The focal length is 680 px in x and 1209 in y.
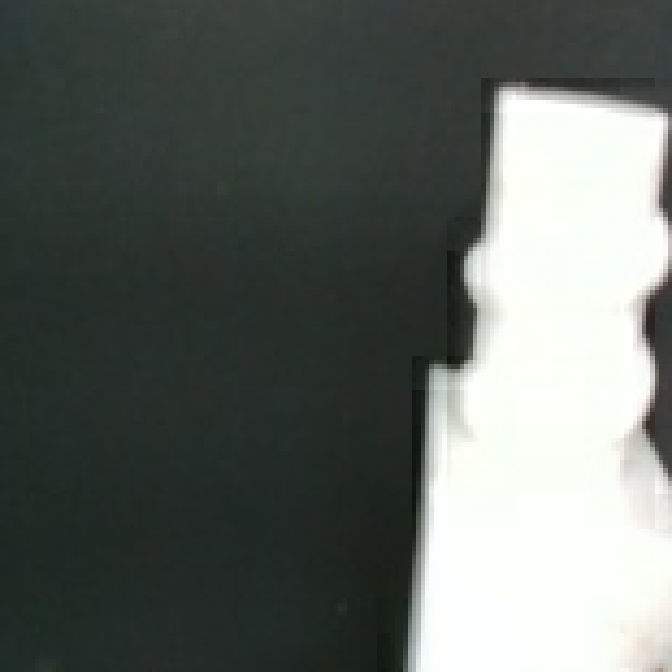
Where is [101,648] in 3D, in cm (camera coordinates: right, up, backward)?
(-4.7, -3.5, -13.4)

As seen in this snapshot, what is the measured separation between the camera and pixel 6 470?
13.3 cm

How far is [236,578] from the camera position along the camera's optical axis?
0.411ft

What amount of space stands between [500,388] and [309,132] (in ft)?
0.136

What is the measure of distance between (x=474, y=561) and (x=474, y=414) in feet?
0.040

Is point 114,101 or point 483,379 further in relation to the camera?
point 114,101

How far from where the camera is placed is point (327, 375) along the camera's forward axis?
11.7 cm

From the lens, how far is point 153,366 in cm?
12.3

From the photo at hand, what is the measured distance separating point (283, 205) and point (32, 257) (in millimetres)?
49

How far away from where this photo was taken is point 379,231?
0.112 meters

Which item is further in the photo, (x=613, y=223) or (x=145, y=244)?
(x=145, y=244)

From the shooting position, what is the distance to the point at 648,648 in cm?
7.3

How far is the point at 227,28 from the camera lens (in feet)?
0.369

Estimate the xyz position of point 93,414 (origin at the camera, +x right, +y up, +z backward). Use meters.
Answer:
(-0.046, -0.008, -0.127)

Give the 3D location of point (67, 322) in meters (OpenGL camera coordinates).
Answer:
(-0.050, 0.001, -0.126)

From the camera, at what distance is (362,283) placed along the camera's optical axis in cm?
11.3

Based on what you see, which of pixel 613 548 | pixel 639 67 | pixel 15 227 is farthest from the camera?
pixel 15 227

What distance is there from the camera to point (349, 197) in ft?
0.367

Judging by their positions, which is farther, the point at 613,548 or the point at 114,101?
the point at 114,101

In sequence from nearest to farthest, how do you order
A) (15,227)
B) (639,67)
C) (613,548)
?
(613,548) < (639,67) < (15,227)

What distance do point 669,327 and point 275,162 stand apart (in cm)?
6.3

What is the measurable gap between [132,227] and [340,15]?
0.139 feet
